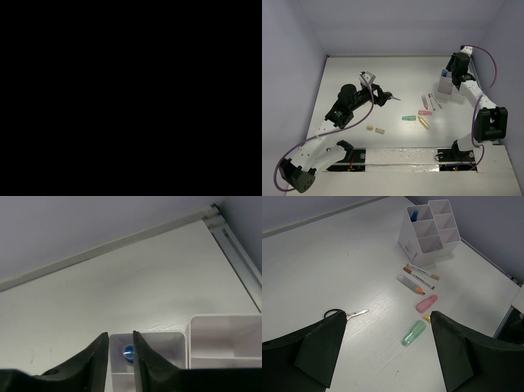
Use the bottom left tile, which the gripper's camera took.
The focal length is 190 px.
<question>Relative to the gripper, how far over to the left or right is the blue cap @ <128, 352>, in m?</question>
<answer>right: 0.007 m</answer>
<question>How far ahead, along the approach direction, is the blue cap @ <128, 352> from the gripper fingers, in m?</question>
<answer>0.026 m</answer>
